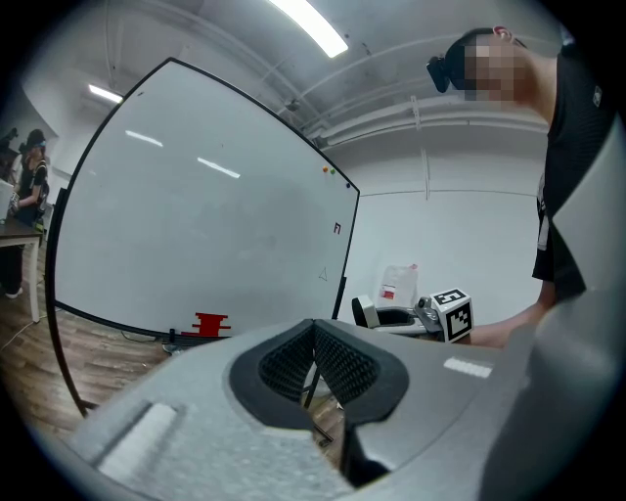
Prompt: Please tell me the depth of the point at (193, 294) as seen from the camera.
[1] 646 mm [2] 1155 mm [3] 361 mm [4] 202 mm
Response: 3

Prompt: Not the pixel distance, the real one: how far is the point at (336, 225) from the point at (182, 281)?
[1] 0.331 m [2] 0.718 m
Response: 2

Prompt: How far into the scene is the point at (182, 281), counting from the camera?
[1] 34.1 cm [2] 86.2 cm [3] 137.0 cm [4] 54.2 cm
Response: 1

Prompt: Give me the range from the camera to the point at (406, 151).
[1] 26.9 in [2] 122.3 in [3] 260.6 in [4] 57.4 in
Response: 4

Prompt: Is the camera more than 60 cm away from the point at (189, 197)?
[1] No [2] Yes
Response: 1

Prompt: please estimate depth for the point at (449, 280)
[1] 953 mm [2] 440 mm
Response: 1

